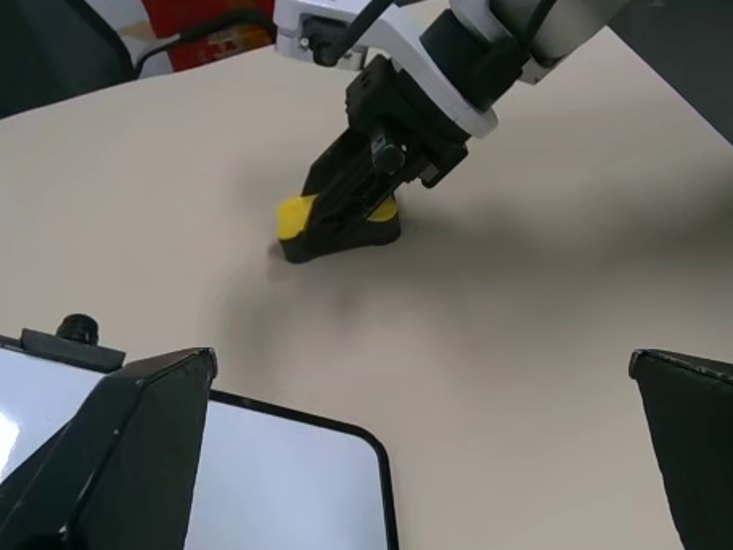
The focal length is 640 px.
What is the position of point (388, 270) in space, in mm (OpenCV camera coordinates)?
(12, -2, 359)

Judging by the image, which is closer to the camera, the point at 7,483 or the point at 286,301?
the point at 7,483

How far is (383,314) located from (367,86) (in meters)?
0.11

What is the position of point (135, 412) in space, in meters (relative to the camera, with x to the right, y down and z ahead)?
(-0.026, 0.016, 0.071)

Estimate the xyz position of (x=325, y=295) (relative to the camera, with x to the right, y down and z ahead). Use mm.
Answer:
(-23, 12, 356)

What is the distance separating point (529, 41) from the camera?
0.938ft

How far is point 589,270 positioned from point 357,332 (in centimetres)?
12.4

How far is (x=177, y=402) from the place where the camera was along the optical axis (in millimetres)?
86

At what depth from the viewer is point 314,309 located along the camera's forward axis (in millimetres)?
349

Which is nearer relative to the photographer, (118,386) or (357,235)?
(118,386)

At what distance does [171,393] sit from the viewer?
0.275 ft

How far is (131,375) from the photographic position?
8.0cm

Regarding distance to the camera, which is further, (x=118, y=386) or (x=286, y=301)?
(x=286, y=301)

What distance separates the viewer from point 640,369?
102mm

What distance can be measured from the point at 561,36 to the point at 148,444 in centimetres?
27.3

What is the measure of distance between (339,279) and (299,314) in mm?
32

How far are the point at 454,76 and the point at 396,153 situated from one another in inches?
1.69

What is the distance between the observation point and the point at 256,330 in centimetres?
34.6

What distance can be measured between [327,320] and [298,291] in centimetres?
3.3

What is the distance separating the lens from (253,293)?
0.37 metres

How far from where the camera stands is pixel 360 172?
32.5 cm
